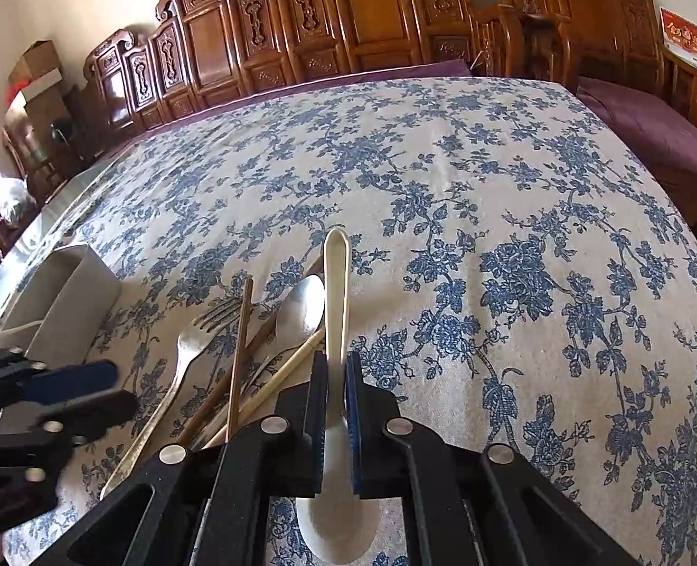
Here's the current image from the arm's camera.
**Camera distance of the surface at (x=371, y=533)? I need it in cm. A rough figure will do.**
About 10 centimeters.

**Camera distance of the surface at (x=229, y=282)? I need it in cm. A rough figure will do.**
About 23 centimeters.

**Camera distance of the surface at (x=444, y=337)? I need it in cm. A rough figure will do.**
About 17 centimeters.

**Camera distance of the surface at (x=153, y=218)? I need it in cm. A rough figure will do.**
About 34 centimeters.

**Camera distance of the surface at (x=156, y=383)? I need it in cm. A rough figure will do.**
About 18 centimeters.

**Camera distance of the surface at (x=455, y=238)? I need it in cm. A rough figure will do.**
About 21 centimeters.

